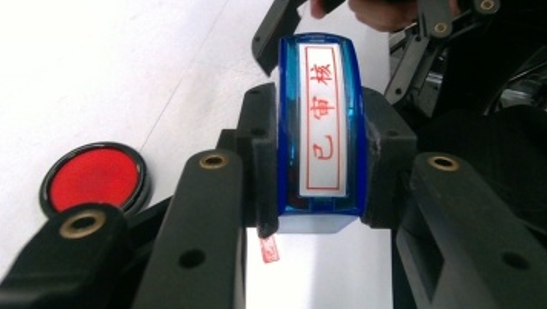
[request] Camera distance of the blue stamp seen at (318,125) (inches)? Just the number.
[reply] 3.7
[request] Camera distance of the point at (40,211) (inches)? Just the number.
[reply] 9.2
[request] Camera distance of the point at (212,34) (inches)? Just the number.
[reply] 14.3
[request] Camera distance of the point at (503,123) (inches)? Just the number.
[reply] 13.0
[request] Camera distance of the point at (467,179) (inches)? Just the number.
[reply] 2.8
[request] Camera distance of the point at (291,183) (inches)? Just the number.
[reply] 3.7
